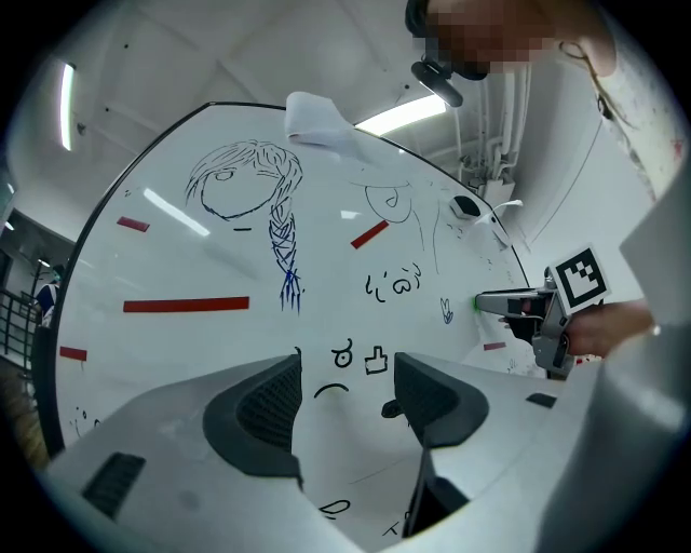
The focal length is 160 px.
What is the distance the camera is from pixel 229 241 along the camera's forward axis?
0.449 ft

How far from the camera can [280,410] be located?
6.2 centimetres

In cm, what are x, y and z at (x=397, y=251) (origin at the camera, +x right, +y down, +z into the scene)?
(6.8, -3.5, 21.6)

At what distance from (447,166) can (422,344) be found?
3.020 meters

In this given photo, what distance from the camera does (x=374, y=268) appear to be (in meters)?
0.188

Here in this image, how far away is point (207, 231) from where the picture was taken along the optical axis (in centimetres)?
13.1

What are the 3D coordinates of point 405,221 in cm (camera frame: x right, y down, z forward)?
(9.4, -9.0, 25.2)

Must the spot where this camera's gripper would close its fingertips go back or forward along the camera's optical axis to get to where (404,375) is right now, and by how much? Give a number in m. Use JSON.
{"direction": "back", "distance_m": 0.030}

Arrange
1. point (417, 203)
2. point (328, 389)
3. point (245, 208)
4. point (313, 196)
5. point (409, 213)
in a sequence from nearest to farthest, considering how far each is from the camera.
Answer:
1. point (328, 389)
2. point (245, 208)
3. point (313, 196)
4. point (409, 213)
5. point (417, 203)

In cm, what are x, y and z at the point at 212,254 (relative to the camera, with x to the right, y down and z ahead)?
(-12.7, -2.1, 12.6)

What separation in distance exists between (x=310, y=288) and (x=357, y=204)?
146mm

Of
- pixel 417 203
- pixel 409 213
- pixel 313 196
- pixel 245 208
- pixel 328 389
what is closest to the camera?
pixel 328 389

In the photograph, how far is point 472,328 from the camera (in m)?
0.217

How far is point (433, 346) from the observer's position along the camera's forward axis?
0.177m

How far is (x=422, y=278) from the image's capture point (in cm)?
21.4

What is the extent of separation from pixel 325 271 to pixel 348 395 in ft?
0.388

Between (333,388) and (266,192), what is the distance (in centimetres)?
22.2

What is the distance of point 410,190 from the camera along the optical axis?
311 mm

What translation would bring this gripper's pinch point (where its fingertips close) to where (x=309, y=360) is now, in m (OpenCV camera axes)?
(-0.040, 0.016, 0.015)

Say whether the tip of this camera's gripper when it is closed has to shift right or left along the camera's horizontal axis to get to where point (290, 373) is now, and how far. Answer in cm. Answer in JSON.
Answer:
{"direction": "left", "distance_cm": 3.8}

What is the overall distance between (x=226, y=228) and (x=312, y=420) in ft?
0.638

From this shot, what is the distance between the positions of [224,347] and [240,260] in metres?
0.077

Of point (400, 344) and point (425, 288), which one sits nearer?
point (400, 344)

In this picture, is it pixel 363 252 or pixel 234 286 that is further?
pixel 363 252

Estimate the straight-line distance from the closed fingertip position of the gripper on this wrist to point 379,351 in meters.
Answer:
0.051

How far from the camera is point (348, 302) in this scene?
159 millimetres
